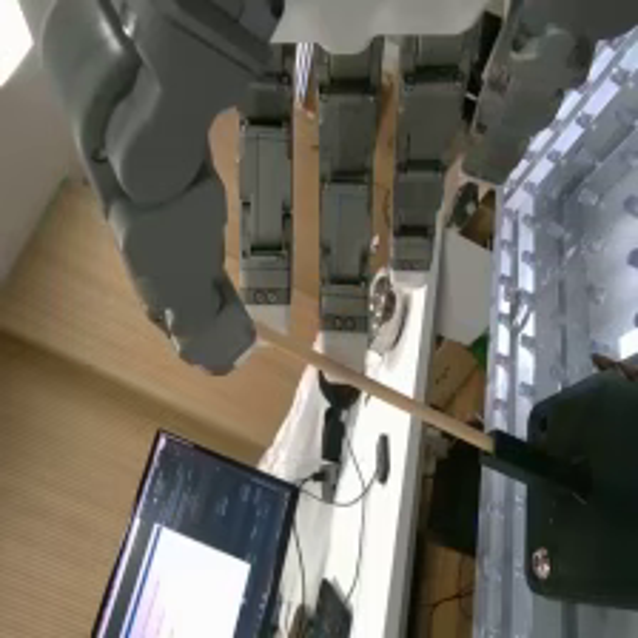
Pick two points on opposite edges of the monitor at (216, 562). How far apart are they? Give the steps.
Actual size ≈ 31.9 cm
Opposite edges: (127, 534), (279, 583)
Size in pixels = √((279 - 127)² + (583 - 534)²) = 160 px
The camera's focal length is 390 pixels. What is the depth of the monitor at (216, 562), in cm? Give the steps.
Distance from the camera = focal length × actual size / size in pixels = 390 × 31.9 / 160 = 77.8 cm
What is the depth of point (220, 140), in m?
3.292
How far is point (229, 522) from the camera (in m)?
0.804
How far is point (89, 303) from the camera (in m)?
2.498
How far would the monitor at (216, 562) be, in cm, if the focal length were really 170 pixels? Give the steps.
Distance from the camera = focal length × actual size / size in pixels = 170 × 31.9 / 160 = 33.9 cm
